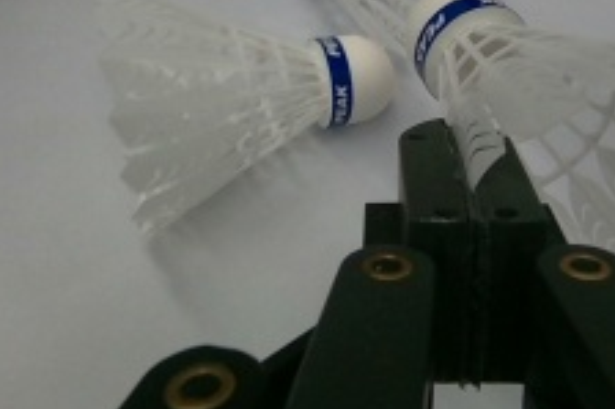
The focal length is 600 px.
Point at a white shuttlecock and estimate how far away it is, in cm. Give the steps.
Location: (221, 89)
Edges: (115, 112), (391, 68)
Apparent span = √((391 - 115)² + (112 - 68)²) = 279 px
True span ≈ 7.4 cm
Depth = focal length × true span / apparent span = 600 × 7.4 / 279 = 15.9 cm
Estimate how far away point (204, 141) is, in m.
0.148
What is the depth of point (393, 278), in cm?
6.9
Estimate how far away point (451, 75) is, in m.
0.111
